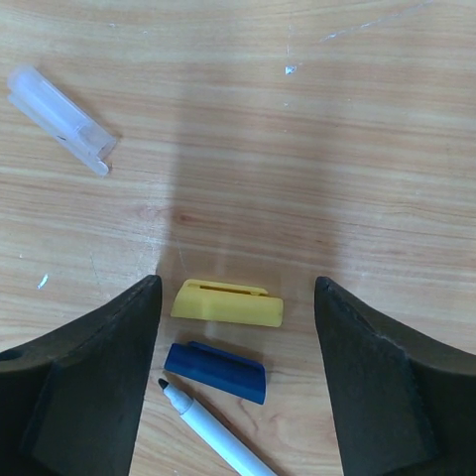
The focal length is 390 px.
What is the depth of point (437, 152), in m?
0.14
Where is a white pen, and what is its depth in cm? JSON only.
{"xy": [193, 414], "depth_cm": 15.5}
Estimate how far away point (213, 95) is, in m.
0.14
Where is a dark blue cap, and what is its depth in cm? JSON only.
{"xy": [224, 371], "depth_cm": 15.0}
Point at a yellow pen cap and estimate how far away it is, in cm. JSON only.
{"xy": [201, 299], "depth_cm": 14.5}
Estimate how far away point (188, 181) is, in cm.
14.6
